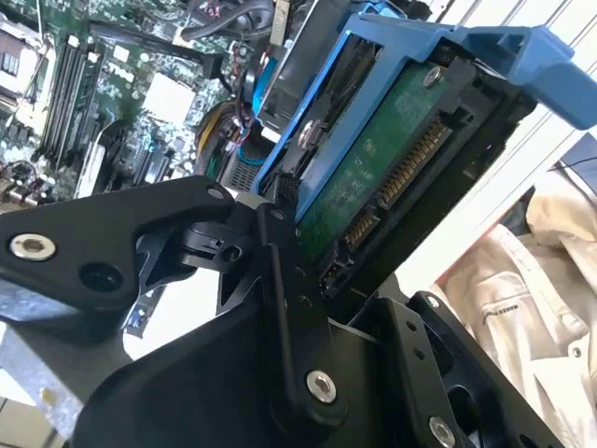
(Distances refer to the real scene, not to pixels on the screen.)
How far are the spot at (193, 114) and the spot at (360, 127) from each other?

~0.337 m

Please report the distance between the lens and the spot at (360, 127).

~0.116 m

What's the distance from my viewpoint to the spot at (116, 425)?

~0.050 m

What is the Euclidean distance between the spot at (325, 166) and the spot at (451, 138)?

~0.051 m

